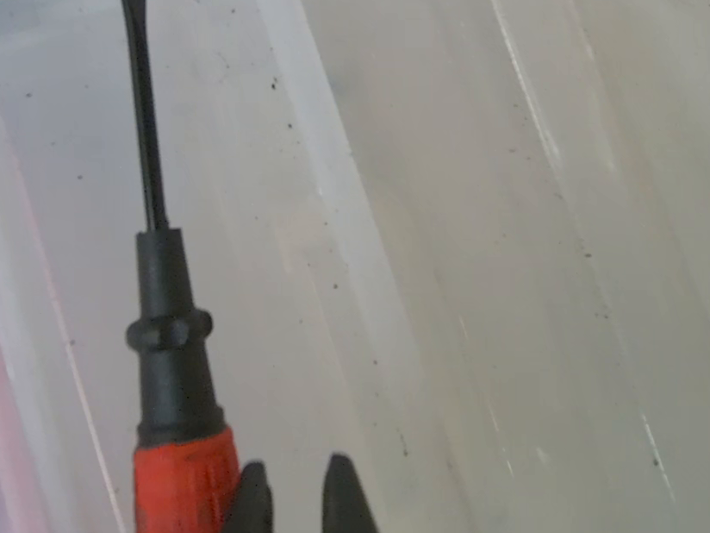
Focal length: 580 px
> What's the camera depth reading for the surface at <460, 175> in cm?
26.3 centimeters.
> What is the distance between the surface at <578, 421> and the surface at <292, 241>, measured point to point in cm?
14.4 centimeters.
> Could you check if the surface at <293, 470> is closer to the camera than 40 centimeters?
Yes.
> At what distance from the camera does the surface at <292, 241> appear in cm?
23.6 centimeters.
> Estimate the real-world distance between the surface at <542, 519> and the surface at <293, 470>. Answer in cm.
10.9 centimeters.
